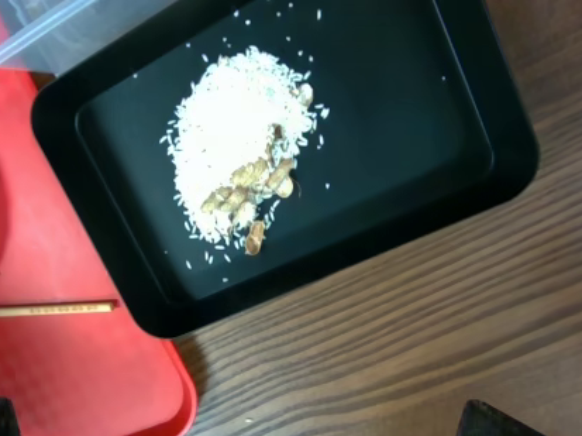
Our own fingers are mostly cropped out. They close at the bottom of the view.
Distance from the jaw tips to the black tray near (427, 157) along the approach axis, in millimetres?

221mm.

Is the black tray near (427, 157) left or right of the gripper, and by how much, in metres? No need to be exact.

Right 0.12m.

